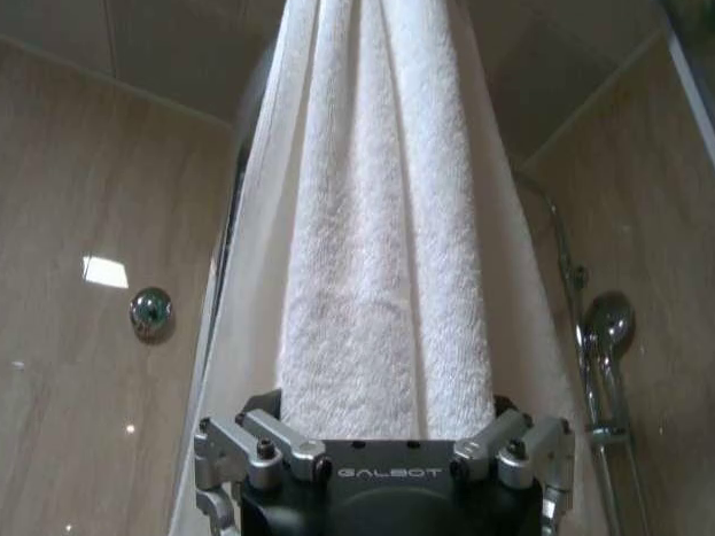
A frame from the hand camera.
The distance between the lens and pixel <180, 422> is 825 mm.
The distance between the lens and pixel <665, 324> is 776 mm.
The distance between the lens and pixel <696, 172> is 773 mm.
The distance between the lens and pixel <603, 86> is 960 mm.
